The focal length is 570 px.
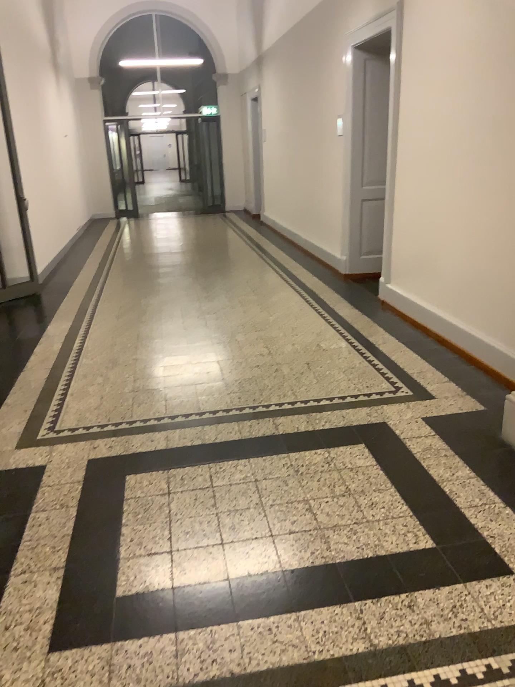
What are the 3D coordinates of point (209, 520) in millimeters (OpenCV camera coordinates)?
(-198, 774, 2391)

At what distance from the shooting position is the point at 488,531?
2.23 m

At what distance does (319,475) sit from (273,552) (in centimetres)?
57

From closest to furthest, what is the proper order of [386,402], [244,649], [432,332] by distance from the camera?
[244,649] → [386,402] → [432,332]

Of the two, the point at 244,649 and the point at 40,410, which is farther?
the point at 40,410

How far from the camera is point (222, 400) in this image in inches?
138

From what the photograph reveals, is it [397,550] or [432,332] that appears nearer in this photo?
[397,550]

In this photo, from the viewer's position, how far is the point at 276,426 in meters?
3.15

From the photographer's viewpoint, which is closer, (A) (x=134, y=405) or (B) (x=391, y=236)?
(A) (x=134, y=405)

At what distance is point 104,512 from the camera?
2.46m

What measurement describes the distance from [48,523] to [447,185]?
3.39m

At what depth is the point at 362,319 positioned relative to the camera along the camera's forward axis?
4.88 m

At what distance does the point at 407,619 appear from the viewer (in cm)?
186

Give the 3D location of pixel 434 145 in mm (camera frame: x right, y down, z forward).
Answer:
(1337, -1433, 4281)

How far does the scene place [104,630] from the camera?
6.10 feet

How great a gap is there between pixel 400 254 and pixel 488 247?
4.21ft

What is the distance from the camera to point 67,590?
204cm

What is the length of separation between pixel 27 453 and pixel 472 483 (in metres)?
2.21

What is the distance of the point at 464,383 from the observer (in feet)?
11.7

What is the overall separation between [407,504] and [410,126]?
10.5ft

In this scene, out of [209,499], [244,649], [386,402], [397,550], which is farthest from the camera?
[386,402]

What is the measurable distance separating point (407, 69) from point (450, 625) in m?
4.05

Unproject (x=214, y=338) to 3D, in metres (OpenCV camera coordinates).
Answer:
(-0.34, 0.02, 4.58)
